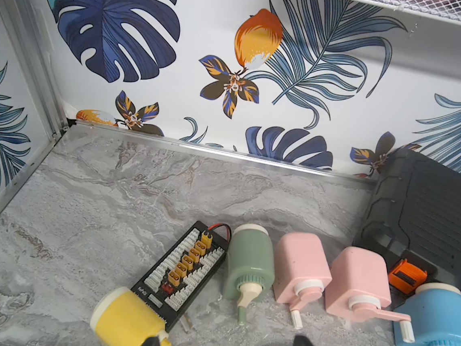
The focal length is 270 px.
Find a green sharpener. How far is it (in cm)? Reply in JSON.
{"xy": [248, 268], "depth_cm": 31.1}
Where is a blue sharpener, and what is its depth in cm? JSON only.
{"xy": [436, 326], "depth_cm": 31.4}
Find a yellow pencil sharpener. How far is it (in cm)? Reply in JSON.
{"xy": [126, 317], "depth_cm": 25.8}
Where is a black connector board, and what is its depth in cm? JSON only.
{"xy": [186, 263], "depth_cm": 36.5}
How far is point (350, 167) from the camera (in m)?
0.606
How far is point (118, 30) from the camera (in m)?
0.456
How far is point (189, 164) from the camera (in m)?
0.524
